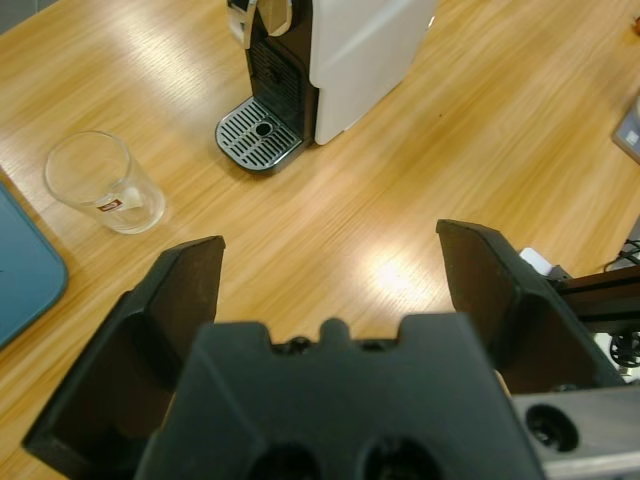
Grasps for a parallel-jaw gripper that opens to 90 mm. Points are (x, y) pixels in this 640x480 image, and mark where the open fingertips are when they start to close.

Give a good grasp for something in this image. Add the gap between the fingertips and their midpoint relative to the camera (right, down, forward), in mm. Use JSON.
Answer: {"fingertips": [[62, 212], [137, 147]], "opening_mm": 90, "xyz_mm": [-213, -76, 279]}

